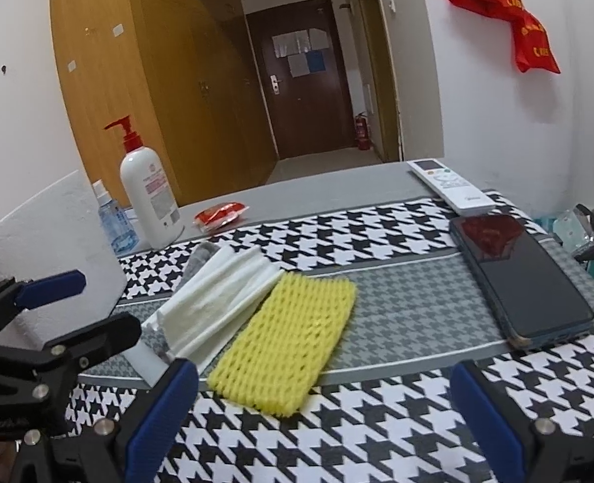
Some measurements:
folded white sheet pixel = (x=219, y=303)
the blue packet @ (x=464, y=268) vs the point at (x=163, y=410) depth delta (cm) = no blue packet in this image
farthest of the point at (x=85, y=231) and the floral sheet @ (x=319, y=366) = not in view
